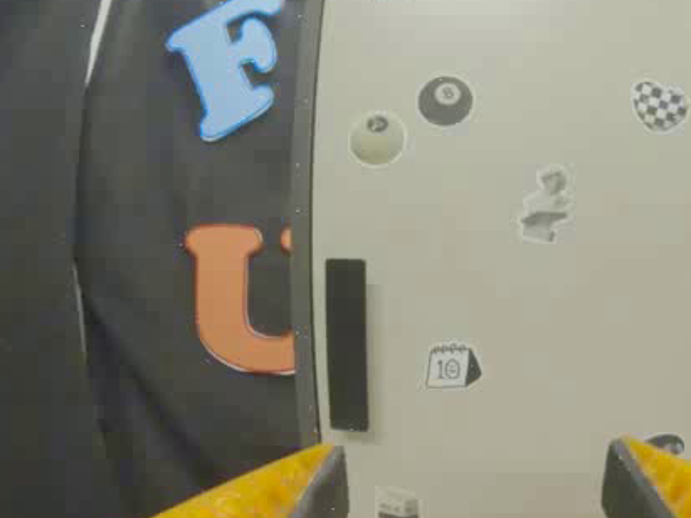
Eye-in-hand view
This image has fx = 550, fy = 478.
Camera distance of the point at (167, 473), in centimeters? It's about 103.4 cm away.
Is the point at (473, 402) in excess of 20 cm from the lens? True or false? true
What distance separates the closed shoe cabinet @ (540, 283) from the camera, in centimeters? I'd say 37.9 cm.
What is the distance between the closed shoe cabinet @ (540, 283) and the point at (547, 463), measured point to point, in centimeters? That's roughly 16.4 cm.
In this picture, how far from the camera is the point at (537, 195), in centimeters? I'd estimate 37.8 cm.
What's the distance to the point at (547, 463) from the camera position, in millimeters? It's about 380 mm away.
